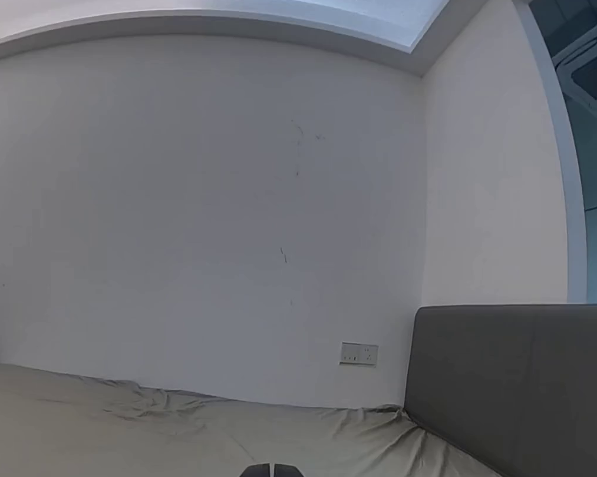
Input: What's the distance from my viewpoint to point (236,242)?
Output: 1.45 m
Input: Point (119,372) vs point (479,469): is the first one nearer the camera? Write 1 for yes and 0 for no.
Output: 0
Input: Depth reading at point (104,77)?
Output: 1.52 m
